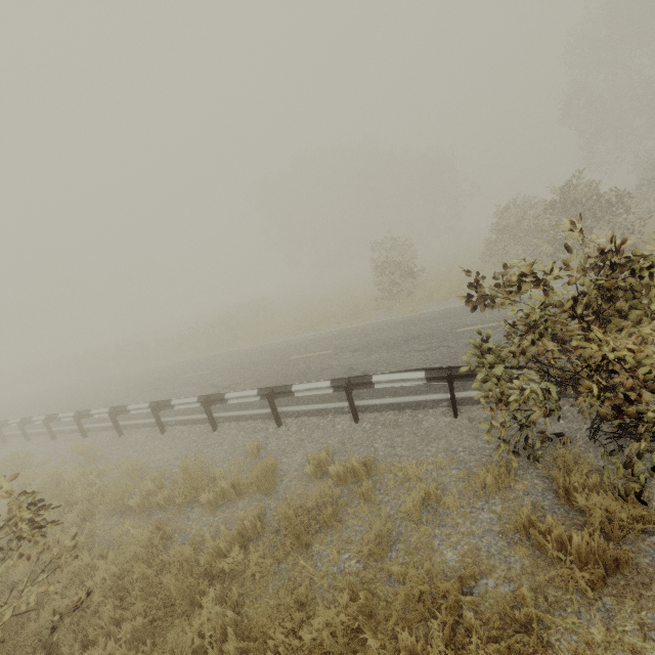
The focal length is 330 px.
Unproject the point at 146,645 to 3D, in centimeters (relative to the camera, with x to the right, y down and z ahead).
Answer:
(-207, 363, 375)

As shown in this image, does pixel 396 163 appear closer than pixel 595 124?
No

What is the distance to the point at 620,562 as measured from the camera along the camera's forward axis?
2.84m

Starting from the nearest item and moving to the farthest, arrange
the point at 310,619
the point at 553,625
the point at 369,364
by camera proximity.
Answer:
1. the point at 553,625
2. the point at 310,619
3. the point at 369,364

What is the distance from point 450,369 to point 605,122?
3392 cm

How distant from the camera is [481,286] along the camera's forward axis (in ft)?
12.9

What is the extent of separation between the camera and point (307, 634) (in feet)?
9.78

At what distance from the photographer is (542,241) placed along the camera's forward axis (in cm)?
1369

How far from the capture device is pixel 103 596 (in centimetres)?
449

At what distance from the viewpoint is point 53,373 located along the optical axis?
3192 cm

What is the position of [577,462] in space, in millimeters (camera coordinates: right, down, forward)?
(3025, 1627, 3959)

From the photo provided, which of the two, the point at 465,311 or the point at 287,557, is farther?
the point at 465,311

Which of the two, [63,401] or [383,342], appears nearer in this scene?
[383,342]

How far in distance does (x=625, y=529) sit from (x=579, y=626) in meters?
0.98

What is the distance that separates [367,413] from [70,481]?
670cm

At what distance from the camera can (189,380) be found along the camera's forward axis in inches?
532

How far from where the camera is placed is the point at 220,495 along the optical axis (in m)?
5.49

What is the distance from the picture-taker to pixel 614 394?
316 cm

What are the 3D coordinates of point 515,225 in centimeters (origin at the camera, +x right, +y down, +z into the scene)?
(994, -539, 1733)

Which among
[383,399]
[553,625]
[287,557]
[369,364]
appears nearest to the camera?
[553,625]
